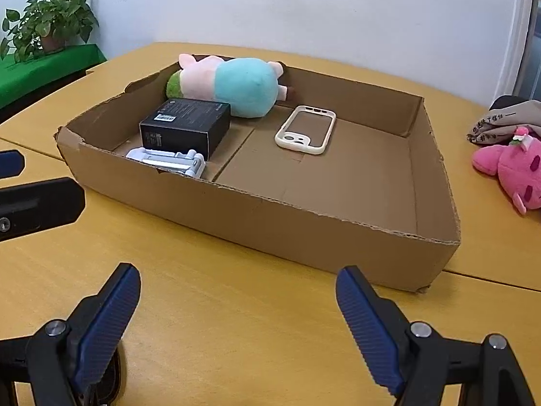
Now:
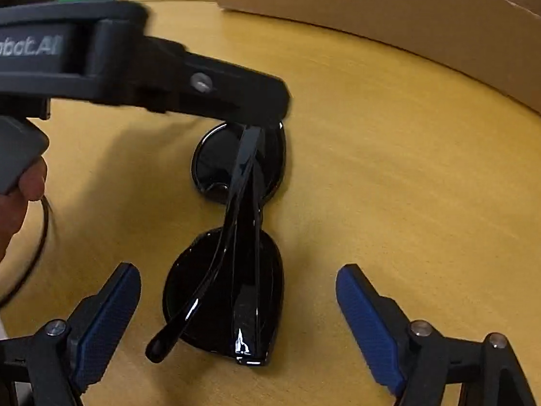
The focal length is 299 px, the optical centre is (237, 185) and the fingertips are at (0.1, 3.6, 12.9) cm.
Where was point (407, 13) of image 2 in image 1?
[225, 218]
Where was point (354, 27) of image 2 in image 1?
[189, 223]
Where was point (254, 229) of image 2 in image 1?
out of view
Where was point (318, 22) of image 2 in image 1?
[160, 214]
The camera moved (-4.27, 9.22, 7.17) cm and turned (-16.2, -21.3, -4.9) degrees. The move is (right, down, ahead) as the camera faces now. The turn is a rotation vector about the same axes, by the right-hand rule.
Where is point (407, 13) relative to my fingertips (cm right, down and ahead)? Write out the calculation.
Match in image 1: (225, 218)
Lens distortion: too large to triangulate
Estimated depth ~ 17.7 cm
Right of the camera ~ 13.3 cm
Down from the camera ~ -13.4 cm
Offset = (right, down, depth) - fingertips = (13.3, -13.4, 17.7) - (0.1, 3.6, 12.9) = (13.2, -17.0, 4.8) cm
Is that point where the fingertips would close? no
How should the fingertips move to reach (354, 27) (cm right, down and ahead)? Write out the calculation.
Match in image 1: (189, 223)
Lens distortion: too large to triangulate
Estimated depth ~ 22.5 cm
Right of the camera ~ 10.5 cm
Down from the camera ~ -14.1 cm
Offset = (right, down, depth) - fingertips = (10.5, -14.1, 22.5) - (0.1, 3.6, 12.9) = (10.4, -17.7, 9.6) cm
Is that point where the fingertips would close? no
